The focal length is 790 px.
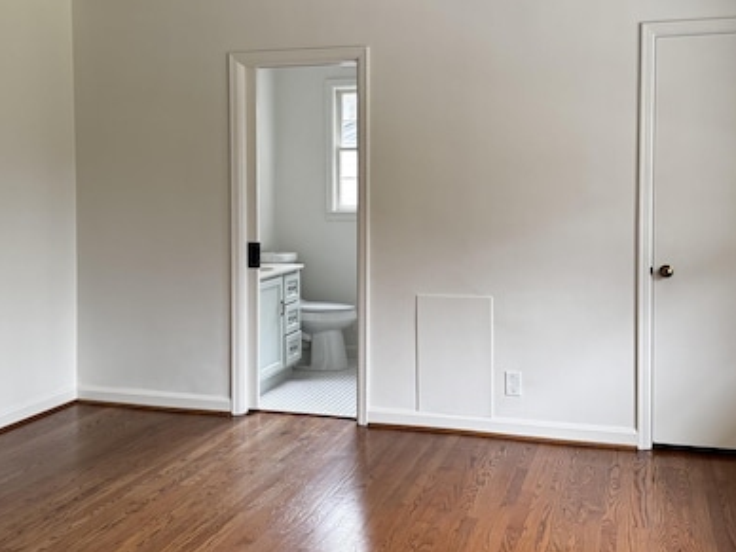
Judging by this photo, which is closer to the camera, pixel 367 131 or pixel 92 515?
pixel 92 515

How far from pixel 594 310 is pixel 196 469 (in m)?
2.09

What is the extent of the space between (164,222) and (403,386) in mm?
1694

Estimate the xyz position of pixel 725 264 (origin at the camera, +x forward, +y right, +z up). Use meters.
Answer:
(3.82, 1.71, 0.06)

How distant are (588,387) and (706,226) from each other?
0.98 meters

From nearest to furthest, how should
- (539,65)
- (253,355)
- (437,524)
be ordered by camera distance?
1. (437,524)
2. (539,65)
3. (253,355)

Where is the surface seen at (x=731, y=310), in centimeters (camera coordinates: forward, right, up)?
(383, 173, -16)

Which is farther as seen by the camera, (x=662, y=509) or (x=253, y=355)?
(x=253, y=355)

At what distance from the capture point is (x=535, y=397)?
415 centimetres

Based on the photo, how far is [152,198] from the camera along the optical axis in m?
4.67

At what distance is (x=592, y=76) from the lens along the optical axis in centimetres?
391

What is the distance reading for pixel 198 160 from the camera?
456cm

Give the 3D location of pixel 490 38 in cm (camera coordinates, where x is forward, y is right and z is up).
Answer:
(402, 63, 122)

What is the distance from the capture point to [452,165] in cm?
415

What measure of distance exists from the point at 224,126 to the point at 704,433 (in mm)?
2998

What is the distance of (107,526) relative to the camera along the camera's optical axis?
3.12 metres

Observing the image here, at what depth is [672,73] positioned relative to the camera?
12.5 ft

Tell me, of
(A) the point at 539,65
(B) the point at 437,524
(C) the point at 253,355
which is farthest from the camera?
(C) the point at 253,355

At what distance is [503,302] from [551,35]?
1.38m

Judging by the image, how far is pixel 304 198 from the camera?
6.68 meters

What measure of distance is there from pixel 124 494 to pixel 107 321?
5.32 feet

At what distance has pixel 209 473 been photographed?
12.1 ft

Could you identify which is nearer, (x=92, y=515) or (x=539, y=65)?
(x=92, y=515)
